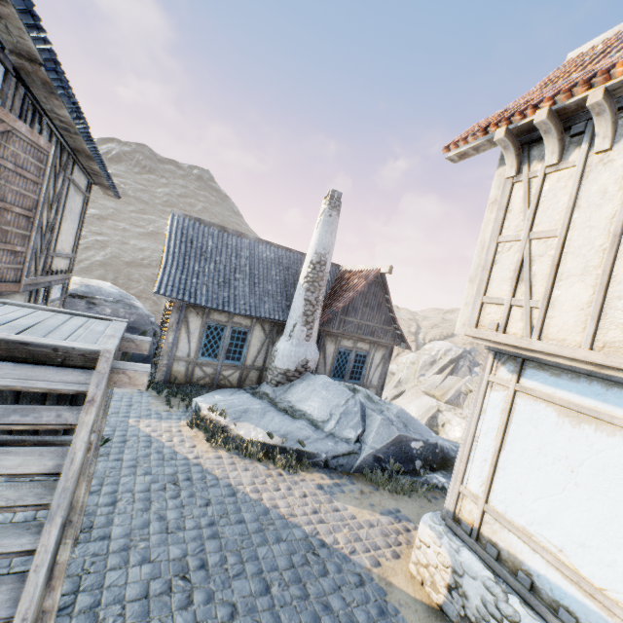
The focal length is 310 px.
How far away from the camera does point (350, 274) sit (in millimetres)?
13836

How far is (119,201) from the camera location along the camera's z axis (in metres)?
68.8

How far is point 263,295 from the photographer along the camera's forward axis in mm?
11766

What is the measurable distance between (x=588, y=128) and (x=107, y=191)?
11291 millimetres

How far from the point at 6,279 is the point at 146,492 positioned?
13.2 ft

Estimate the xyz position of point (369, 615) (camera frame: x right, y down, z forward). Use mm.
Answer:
(784, 4120, 4219)

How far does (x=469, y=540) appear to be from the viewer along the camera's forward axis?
15.0ft

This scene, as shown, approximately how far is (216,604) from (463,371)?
38.1m

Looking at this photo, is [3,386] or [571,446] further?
[571,446]

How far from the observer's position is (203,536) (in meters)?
4.84

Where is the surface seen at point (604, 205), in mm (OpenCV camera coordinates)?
(3268, -1176, 3469)

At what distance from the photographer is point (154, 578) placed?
13.1 feet

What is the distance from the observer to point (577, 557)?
349cm

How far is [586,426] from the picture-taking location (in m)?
3.67

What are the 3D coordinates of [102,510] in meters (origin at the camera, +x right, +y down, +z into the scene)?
(-3.27, 3.11, 4.87)

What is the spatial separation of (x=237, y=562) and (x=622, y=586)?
4.54 m

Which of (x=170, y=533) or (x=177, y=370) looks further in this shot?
(x=177, y=370)

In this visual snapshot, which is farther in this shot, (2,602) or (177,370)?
(177,370)

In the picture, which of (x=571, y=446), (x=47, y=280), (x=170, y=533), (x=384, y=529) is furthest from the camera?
(x=47, y=280)

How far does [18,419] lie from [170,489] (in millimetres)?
4397

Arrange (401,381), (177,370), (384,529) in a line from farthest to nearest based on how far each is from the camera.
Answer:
(401,381) > (177,370) > (384,529)

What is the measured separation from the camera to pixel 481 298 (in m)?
4.59

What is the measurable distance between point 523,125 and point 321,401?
8.03m
